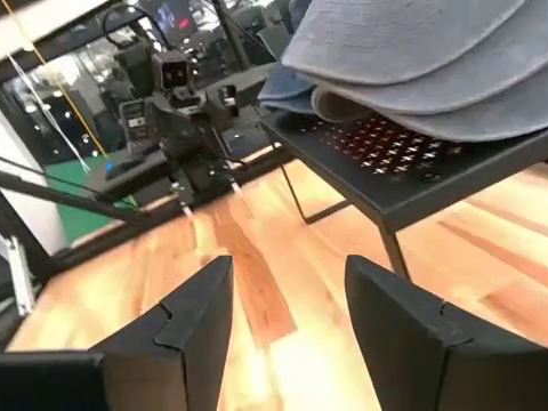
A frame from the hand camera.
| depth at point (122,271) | 0.62 m |
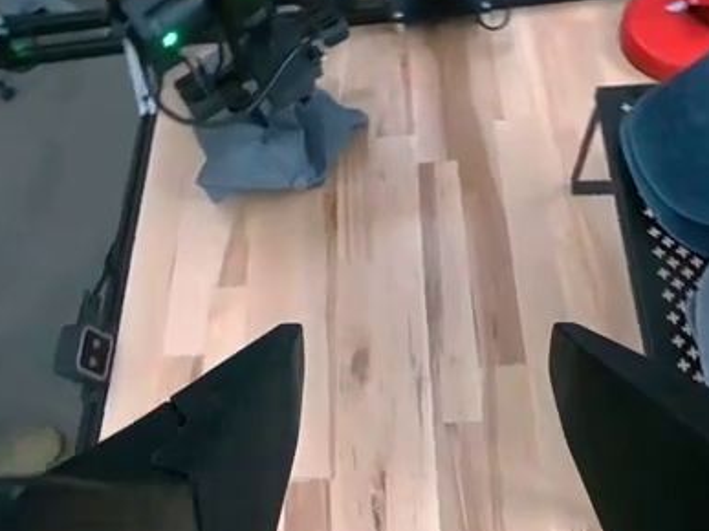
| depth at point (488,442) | 0.52 m |
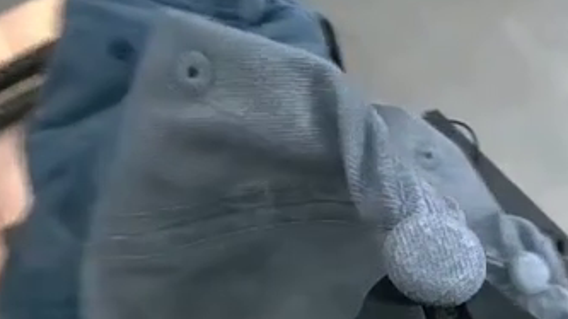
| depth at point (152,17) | 0.27 m |
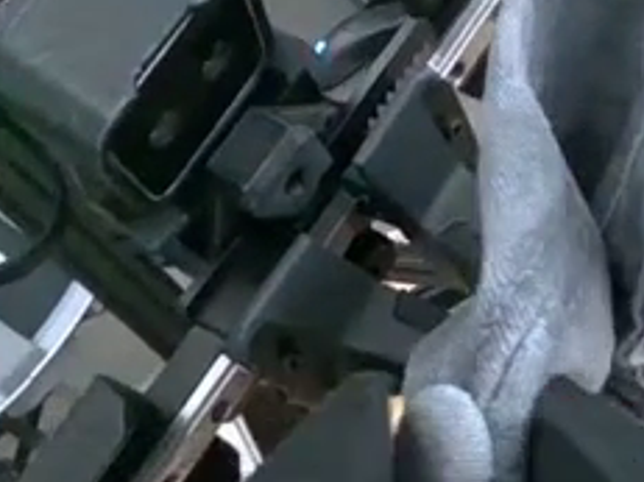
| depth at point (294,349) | 0.20 m |
